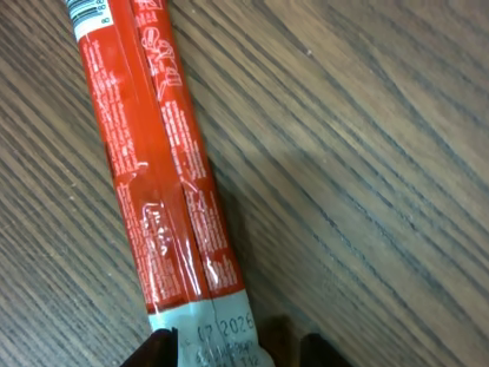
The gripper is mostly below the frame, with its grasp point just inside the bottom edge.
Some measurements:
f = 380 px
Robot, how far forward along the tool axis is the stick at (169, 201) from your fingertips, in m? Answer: 0.029 m
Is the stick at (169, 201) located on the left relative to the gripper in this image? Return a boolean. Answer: true
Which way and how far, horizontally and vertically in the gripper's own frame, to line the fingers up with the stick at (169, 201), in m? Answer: left: 0.021 m, up: 0.028 m
